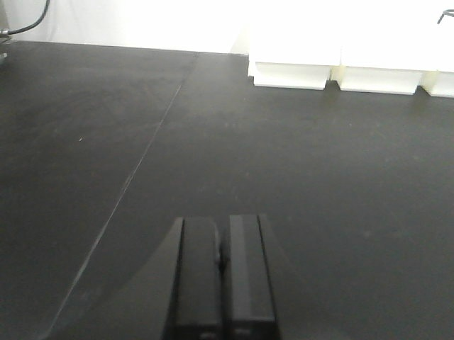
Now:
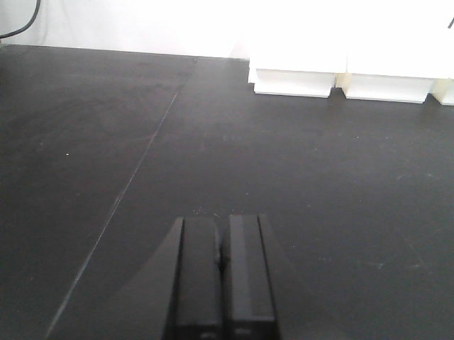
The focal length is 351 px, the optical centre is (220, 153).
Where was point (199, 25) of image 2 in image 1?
[201, 21]
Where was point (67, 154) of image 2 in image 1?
[80, 140]
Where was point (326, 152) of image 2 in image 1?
[320, 138]
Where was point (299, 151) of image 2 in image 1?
[295, 137]
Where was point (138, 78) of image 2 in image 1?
[143, 71]
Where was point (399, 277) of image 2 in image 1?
[382, 243]
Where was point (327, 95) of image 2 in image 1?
[322, 88]
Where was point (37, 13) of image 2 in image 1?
[46, 10]
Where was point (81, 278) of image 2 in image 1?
[99, 242]
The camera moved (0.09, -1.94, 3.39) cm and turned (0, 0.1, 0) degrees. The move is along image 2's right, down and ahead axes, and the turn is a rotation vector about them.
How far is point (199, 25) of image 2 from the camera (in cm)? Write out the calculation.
Match in image 1: (201, 21)
Lens distortion: small
With the camera's turn undone = (201, 21) rotated by (0, -0.1, 0) degrees = (200, 21)
Disparity in y = 21 − 25 = -4 px, too small to triangulate
Depth ≈ 76.5 cm
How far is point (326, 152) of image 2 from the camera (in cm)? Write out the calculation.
Match in image 1: (320, 138)
Lens distortion: small
With the camera's turn undone = (320, 138) rotated by (0, -0.1, 0) degrees = (319, 138)
Disparity in y = 138 − 152 = -14 px
Pixels from centre = 138 − 153 = -15 px
Depth = (focal length × move down − pixels from centre × move ahead) ÷ disparity = (351 × (-1.94) − (-15) × 3.39) ÷ (-14) = (-680.94 − (-50.85)) ÷ (-14) = -630.09 ÷ (-14) = 45.0 cm
